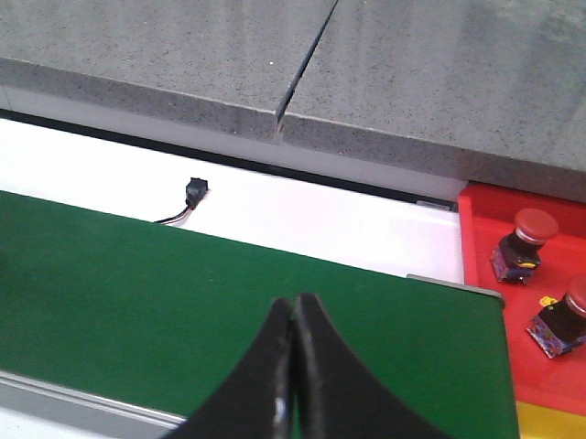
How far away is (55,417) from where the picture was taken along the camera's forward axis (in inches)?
12.99

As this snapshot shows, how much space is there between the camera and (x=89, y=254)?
1.191 ft

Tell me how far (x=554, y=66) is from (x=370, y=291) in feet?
1.593

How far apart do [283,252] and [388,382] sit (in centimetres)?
13.0

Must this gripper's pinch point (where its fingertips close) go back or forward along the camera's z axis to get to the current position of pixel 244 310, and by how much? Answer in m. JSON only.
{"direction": "forward", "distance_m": 0.221}

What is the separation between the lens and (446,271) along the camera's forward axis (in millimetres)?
468

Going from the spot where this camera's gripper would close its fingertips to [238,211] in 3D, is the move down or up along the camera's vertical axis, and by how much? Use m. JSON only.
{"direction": "up", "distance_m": 0.029}

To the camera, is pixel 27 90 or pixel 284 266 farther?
pixel 27 90

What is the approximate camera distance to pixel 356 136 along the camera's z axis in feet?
1.594

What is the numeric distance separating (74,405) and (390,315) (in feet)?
0.748

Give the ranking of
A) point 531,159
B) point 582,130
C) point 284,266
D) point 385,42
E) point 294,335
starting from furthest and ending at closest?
point 385,42 > point 582,130 > point 531,159 > point 284,266 > point 294,335

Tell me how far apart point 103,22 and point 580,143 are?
613mm

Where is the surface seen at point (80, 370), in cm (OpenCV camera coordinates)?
(-13.6, 10.5, 29.5)

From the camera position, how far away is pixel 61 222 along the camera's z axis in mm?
386

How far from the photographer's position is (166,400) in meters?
0.286

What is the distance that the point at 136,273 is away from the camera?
35.3 cm

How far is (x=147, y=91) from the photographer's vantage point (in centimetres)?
51.1

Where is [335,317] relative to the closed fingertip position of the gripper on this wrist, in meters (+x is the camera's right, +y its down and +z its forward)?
(0.031, 0.050, 0.222)

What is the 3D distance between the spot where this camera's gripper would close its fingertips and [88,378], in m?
0.233

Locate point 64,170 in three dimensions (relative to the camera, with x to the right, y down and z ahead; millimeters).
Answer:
(-268, -46, 540)

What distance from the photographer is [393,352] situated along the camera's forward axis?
32.2cm

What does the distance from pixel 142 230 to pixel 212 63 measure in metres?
0.267

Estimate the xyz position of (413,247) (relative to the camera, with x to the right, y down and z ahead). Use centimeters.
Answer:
(13.3, 4.1, 48.9)

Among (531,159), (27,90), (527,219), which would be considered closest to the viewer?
(527,219)

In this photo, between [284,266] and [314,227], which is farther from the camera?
[314,227]

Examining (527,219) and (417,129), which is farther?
(417,129)

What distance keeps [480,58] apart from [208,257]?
1.612 ft
